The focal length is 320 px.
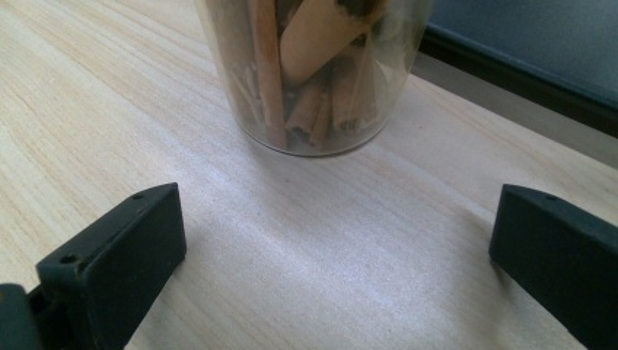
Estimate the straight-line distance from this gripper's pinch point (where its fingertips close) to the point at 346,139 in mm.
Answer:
20

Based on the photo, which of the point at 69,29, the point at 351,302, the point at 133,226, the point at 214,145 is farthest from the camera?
the point at 69,29

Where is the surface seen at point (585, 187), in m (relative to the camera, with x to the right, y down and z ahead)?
(0.093, 0.004, 0.106)

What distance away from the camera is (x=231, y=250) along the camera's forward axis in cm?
9.6

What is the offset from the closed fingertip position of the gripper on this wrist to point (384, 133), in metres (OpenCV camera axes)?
(0.019, -0.022, 0.003)

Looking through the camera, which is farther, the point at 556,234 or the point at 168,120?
the point at 168,120

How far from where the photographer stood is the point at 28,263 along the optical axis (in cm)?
9.4

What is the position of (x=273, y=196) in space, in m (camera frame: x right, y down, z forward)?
(-0.012, 0.007, 0.104)

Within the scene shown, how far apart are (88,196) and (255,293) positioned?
0.065 m

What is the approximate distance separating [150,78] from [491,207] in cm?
13.6

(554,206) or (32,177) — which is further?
(32,177)

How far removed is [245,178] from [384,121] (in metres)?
0.052

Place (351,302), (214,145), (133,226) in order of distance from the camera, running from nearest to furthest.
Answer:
(133,226), (351,302), (214,145)

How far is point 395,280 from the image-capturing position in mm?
92

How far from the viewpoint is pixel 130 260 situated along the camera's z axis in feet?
0.205

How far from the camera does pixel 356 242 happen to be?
97mm

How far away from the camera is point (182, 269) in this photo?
0.094m

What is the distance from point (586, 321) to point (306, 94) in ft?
0.257

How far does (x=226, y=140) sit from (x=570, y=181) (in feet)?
0.393

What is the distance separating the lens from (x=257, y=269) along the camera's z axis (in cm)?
9.4

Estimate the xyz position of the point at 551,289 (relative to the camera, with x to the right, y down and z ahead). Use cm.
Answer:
(5.2, 2.5, 6.8)

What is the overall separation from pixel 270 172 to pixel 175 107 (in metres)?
0.047

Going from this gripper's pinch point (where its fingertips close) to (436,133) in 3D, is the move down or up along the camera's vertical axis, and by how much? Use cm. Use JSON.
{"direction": "up", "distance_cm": 2.2}

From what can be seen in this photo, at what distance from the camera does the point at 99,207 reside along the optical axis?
10.2 centimetres

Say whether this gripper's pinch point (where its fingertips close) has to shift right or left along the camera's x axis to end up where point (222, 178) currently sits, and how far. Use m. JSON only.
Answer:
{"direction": "left", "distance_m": 0.038}

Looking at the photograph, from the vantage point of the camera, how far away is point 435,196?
10.4cm

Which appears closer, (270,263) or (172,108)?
(270,263)
